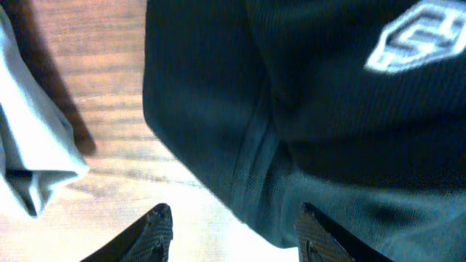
(1) End effector frame, image vertical: up or down toward the black fabric at (x=293, y=128)?
Solution: Should be up.
(2) Sideways, where's the white garment at (x=42, y=164) compared to the fingertips?
Solution: Close to 10.5 centimetres to the left.
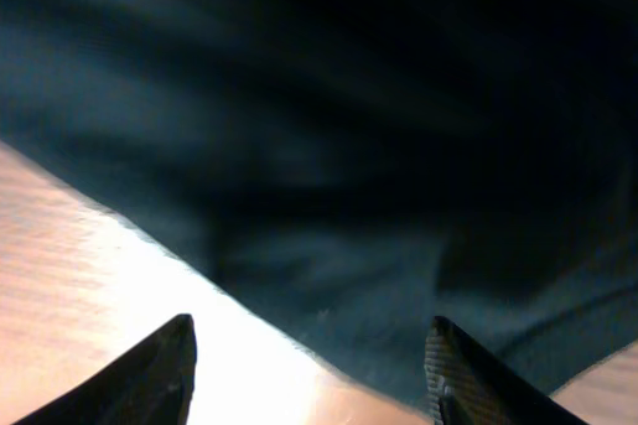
(3) End effector frame, image vertical: up or down toward the black fabric at (x=405, y=153)?
Solution: Should be up.
(4) Sideways, where's the black fabric at (x=405, y=153) compared to the fingertips?
Solution: Close to 2.5 centimetres to the right.
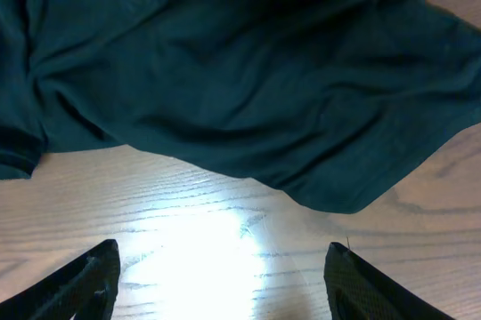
(5) End effector frame, image vertical: up or down toward the black fabric at (x=305, y=94)?
Solution: Should be up.
(6) Sideways, where's the black fabric at (x=305, y=94) compared to the fingertips?
Solution: Close to 8.1 centimetres to the right.
